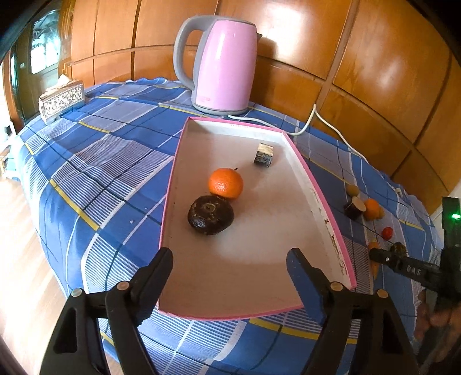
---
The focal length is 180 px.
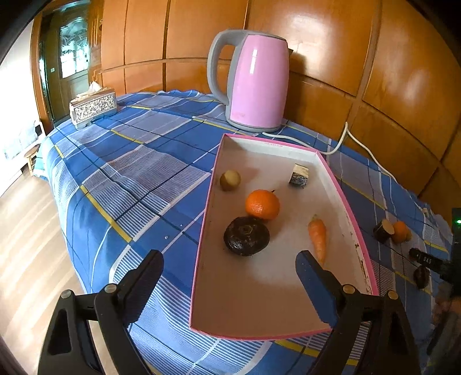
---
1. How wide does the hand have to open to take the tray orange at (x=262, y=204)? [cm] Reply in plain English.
Somewhere near 3.8 cm.
